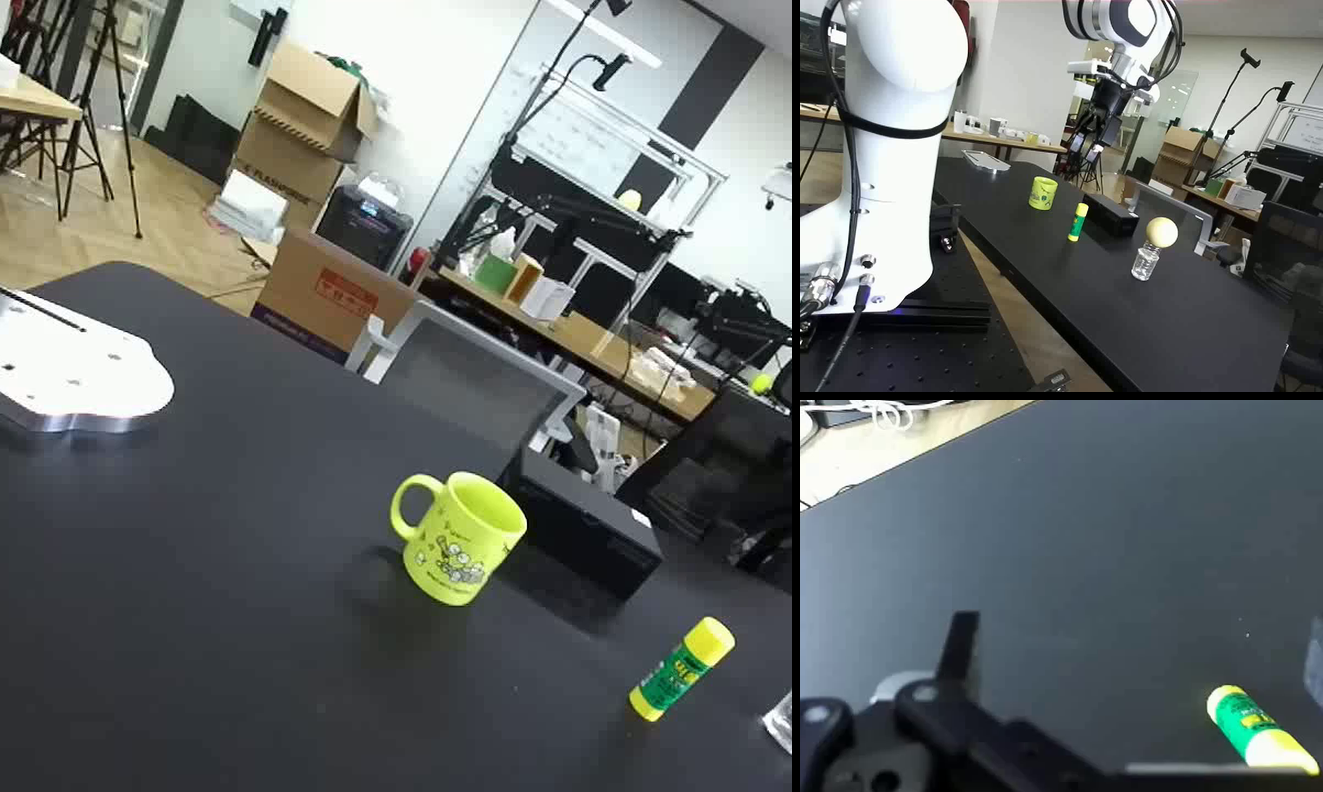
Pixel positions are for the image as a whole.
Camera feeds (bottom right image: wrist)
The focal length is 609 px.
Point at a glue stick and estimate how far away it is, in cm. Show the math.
Position in the image: (1260, 728)
Endpoints: (1241, 758), (1275, 721)
Size in pixels = sqrt((1275 - 1241)**2 + (758 - 721)**2) = 50 px
True size ~ 3.0 cm
Depth = focal length * true size / size in pixels = 609 * 3.0 / 50 = 36.5 cm
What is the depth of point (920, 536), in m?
0.43
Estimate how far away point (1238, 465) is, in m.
0.43
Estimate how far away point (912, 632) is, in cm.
43.8
